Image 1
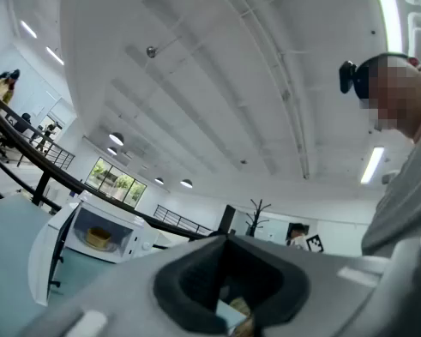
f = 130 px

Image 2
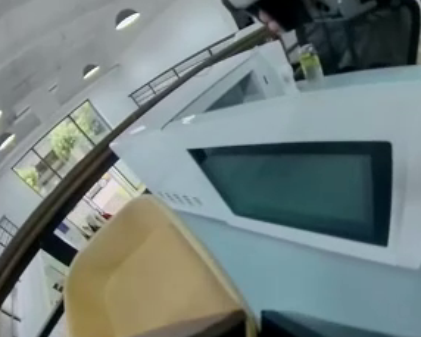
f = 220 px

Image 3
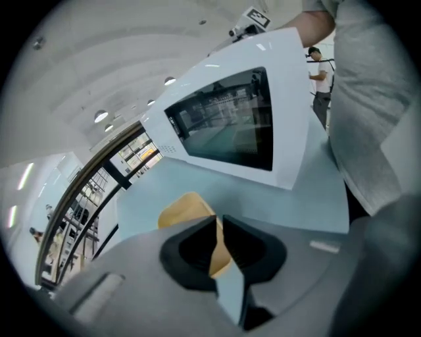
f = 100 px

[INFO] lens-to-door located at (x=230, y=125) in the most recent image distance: 0.6 feet.
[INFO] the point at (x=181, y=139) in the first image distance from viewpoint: 16.6 feet.
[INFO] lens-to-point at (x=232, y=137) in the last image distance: 0.6 feet.
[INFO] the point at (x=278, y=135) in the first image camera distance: 10.1 feet.
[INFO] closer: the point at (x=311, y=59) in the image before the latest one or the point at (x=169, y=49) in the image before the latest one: The point at (x=311, y=59) in the image before the latest one.
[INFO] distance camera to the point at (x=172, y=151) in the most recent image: 1.4 feet.
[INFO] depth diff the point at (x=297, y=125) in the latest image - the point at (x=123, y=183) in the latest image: -1.3 feet.
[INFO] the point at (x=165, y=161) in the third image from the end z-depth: 23.1 feet.
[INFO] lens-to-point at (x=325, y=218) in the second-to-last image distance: 0.9 feet.
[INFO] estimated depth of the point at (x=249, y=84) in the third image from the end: 7.6 feet.
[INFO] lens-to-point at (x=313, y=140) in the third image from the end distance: 7.8 feet.
